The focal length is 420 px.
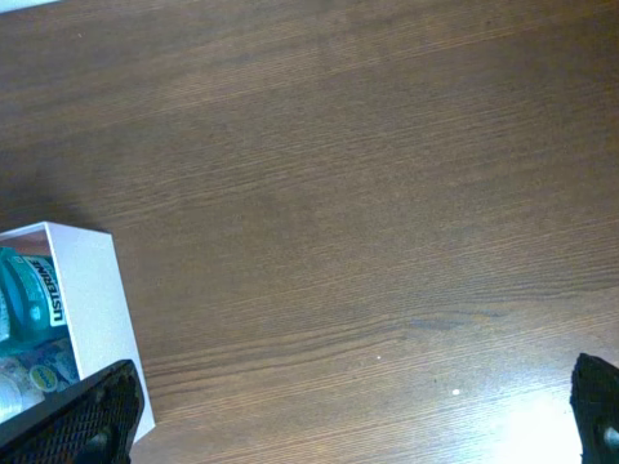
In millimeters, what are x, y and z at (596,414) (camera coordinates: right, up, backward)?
(58, -37, -79)

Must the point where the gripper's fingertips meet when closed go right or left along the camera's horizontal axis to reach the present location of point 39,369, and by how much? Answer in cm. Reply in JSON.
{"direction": "left", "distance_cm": 20.6}

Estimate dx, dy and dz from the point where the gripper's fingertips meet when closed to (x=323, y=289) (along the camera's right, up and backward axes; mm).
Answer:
(7, -21, -310)

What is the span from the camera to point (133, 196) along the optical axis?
0.430 m

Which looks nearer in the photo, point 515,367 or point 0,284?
point 0,284

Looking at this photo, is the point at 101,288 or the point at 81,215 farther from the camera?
the point at 81,215

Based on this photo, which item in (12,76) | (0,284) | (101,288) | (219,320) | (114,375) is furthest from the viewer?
(12,76)

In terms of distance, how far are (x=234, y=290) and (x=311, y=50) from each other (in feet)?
0.844

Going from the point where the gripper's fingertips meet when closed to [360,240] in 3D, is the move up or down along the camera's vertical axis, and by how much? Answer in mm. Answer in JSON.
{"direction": "up", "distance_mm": 26}

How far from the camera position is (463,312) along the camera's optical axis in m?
0.392

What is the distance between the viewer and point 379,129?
419mm

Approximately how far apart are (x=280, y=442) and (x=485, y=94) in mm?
397

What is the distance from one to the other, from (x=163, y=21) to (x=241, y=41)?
3.43 inches

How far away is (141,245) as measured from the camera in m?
0.423

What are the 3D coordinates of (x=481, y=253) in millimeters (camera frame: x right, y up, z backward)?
(169, -21, -397)

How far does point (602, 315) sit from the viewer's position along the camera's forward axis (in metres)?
0.381

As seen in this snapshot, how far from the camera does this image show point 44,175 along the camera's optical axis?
439mm

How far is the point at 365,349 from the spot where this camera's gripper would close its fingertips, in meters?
0.314

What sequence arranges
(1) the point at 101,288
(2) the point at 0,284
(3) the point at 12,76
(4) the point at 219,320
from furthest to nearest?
(3) the point at 12,76
(4) the point at 219,320
(1) the point at 101,288
(2) the point at 0,284

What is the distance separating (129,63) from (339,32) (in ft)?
0.726

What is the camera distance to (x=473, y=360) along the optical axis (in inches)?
15.20

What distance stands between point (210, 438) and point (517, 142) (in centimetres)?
41.5

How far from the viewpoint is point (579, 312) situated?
1.258 ft

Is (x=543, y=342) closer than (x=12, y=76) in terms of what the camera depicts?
Yes

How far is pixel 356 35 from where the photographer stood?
1.421ft

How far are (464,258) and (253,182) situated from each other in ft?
0.726

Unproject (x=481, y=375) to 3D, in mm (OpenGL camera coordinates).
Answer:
(163, -136, -384)
